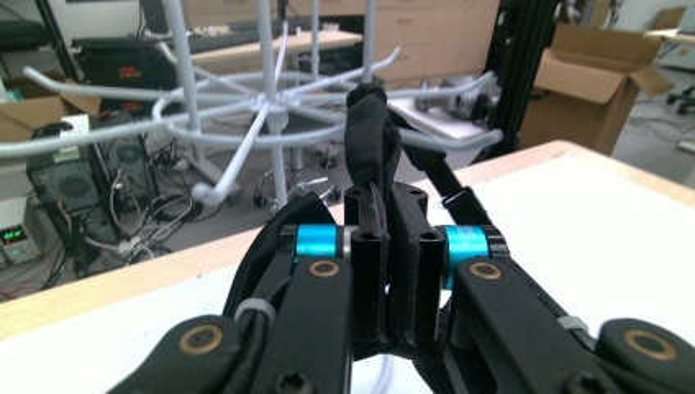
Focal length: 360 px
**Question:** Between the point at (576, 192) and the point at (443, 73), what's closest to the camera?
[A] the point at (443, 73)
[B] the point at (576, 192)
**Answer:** B

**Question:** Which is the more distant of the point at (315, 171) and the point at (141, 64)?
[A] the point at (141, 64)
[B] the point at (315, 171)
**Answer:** A

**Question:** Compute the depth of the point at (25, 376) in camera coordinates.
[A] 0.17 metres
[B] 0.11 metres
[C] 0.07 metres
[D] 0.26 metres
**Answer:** D

